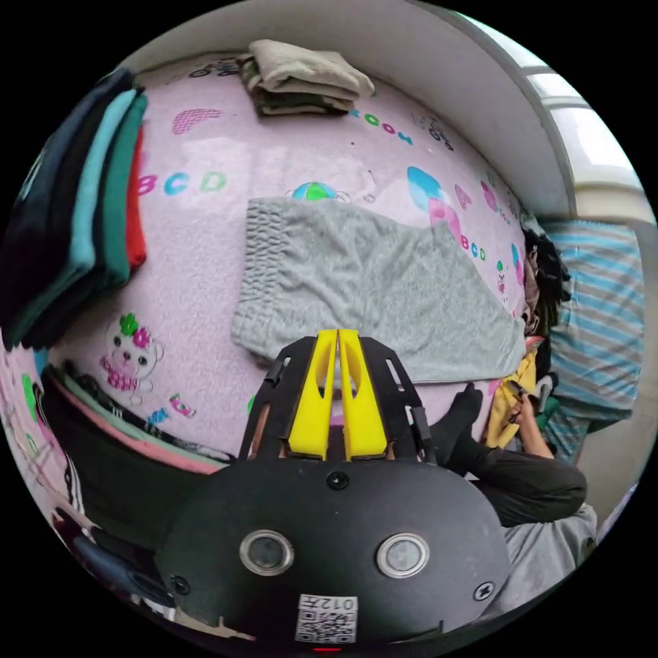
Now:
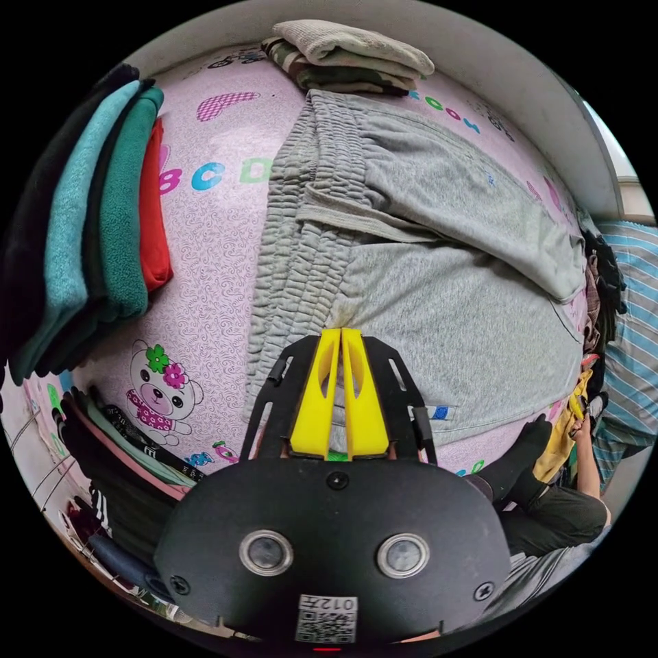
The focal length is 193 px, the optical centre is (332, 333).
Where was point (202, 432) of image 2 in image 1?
[161, 386]
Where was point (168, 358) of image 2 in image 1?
[137, 323]
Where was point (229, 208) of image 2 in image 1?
[191, 210]
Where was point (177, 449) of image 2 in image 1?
[140, 409]
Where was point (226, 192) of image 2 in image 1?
[189, 197]
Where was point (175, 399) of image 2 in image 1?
[140, 359]
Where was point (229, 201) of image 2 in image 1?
[191, 205]
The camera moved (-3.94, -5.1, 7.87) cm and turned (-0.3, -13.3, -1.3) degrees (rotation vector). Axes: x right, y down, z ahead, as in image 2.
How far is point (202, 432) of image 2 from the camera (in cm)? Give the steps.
In image 1: (161, 386)
Lens distortion: too large to triangulate
Depth ≈ 19.3 cm
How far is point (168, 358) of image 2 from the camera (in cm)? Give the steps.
In image 1: (137, 323)
Lens distortion: too large to triangulate
Depth ≈ 18.0 cm
